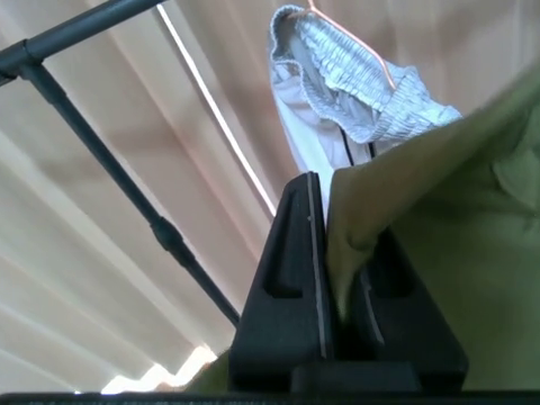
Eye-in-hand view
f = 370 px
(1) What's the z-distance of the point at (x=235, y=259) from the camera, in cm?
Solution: 111.4
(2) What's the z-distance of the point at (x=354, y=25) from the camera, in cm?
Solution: 68.1
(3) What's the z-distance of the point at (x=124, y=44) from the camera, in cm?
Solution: 72.7
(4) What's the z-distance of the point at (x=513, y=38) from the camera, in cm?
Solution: 67.9
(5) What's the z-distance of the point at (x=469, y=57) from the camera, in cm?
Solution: 70.7
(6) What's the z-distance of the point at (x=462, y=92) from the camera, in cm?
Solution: 75.6
